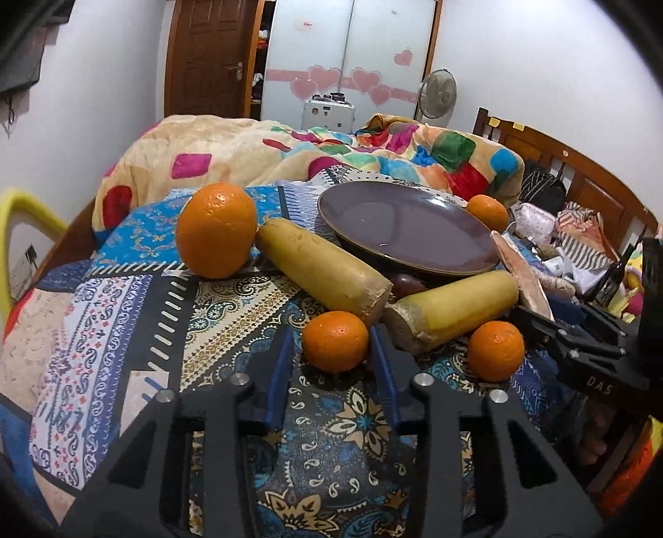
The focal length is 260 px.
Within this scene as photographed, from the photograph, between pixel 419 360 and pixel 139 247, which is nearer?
pixel 419 360

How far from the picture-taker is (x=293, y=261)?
158 mm

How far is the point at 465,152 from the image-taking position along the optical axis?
0.65 m

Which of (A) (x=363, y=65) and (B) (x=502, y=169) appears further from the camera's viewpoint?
(A) (x=363, y=65)

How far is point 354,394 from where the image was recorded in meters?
0.11

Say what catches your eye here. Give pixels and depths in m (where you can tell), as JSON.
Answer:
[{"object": "yellow tube", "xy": [26, 200]}, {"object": "wooden headboard", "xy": [580, 174]}, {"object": "colourful quilt", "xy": [289, 152]}, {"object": "purple plate", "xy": [408, 231], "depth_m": 0.252}]

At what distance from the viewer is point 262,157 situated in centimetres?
51.9

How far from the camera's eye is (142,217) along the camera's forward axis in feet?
0.76

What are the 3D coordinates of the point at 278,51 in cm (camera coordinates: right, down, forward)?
(-41.7, -167.2, 141.4)

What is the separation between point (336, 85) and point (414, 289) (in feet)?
7.02

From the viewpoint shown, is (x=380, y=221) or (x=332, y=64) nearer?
(x=380, y=221)

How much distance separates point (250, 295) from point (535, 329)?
19.7 cm

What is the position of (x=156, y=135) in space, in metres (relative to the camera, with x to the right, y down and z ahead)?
(-0.482, -0.359, 0.504)

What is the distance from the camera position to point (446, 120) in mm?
1684

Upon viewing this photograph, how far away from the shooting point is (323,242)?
0.16 metres

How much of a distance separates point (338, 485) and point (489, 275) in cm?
15.9

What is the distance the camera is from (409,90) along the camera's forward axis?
1.81 m

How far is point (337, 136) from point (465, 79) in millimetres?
1386
